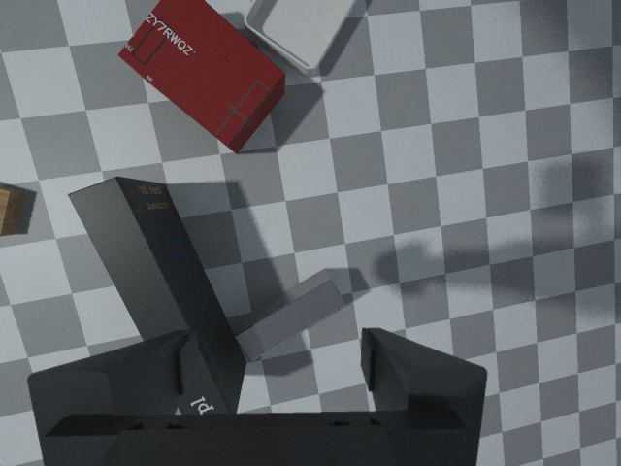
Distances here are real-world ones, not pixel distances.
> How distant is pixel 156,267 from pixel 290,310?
approx. 10 cm
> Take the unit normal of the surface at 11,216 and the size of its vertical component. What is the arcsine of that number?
approx. 0 degrees
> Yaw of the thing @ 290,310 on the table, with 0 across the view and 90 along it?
approx. 29 degrees
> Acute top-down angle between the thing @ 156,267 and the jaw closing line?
approx. 69 degrees
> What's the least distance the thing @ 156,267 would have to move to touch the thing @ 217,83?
approx. 5 cm
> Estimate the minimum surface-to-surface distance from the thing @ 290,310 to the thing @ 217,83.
approx. 12 cm
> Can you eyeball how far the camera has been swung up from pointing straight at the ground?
approx. 9 degrees
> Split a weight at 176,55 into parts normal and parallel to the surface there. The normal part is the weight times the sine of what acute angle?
approx. 90 degrees
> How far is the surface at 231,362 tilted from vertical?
approx. 0 degrees
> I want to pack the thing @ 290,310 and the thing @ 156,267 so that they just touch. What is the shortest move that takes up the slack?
approx. 1 cm
